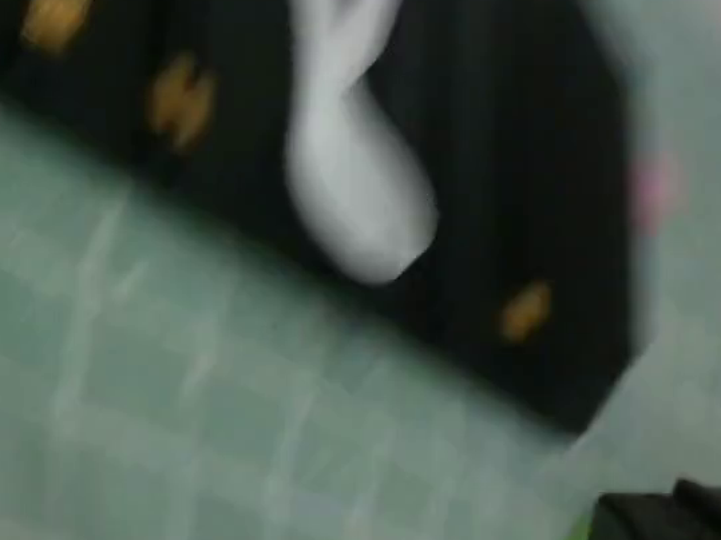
The distance from the camera to the point at 170,306 is 322 mm.
The distance from the camera to the tray at 541,56 is 565 mm.
The segment joining the point at 167,104 and the tray at 541,56 has a length of 277 mm.
Between the point at 154,499 and the point at 367,44, the one more in the foreground is the point at 154,499.
